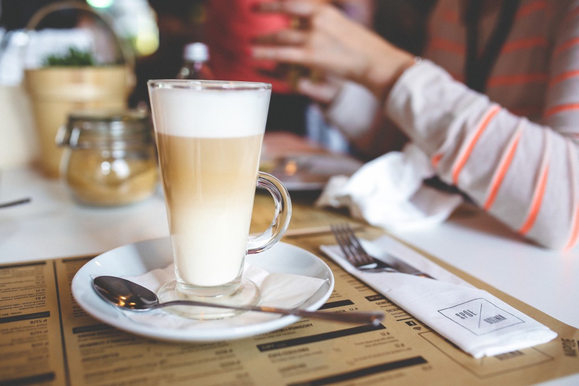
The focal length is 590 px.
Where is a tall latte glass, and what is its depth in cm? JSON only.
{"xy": [214, 187], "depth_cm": 34.8}
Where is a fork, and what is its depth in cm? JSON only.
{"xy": [363, 256], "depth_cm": 44.0}
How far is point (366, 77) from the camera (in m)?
0.60
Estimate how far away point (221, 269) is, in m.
0.36
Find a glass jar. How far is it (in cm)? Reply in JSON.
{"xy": [109, 156], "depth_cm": 55.4}
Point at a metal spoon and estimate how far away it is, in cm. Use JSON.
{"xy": [150, 302], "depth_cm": 33.0}
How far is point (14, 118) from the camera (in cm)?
72.5
